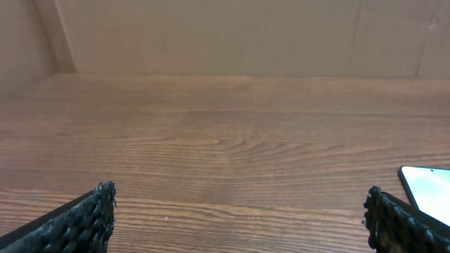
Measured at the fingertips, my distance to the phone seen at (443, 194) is 30.8 centimeters.
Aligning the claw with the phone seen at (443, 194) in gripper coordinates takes 22.5 centimeters to the right and 14.4 centimeters down.
